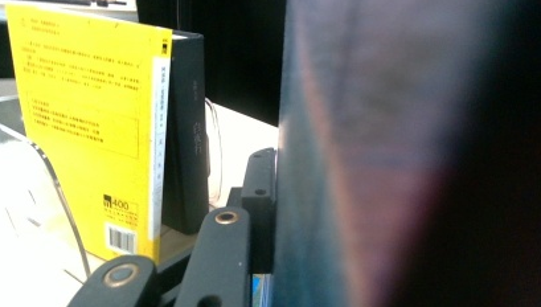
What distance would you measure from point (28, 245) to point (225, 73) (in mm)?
1006

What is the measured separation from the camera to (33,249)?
29.0 cm

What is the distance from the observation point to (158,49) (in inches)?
8.24

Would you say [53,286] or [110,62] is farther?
[53,286]

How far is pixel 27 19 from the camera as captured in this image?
232 mm

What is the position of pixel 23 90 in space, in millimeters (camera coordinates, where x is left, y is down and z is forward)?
(219, -56, 254)

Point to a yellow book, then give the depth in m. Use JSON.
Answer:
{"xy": [85, 114], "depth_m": 0.241}

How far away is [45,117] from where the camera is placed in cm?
25.5

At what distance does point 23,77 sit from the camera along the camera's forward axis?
0.819ft

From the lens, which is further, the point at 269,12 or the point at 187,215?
the point at 269,12

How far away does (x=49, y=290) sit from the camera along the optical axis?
10.07 inches

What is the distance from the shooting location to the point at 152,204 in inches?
9.89

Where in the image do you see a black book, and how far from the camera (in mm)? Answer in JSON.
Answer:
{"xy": [192, 127], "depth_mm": 274}

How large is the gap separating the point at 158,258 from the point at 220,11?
106.8 centimetres

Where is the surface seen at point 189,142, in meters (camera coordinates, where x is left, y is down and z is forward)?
(0.078, -0.011, 0.277)

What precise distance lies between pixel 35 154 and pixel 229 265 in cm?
21.0

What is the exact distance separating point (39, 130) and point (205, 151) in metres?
0.15

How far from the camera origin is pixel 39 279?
0.26m

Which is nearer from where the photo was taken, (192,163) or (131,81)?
(131,81)

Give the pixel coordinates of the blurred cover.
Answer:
(390, 127)
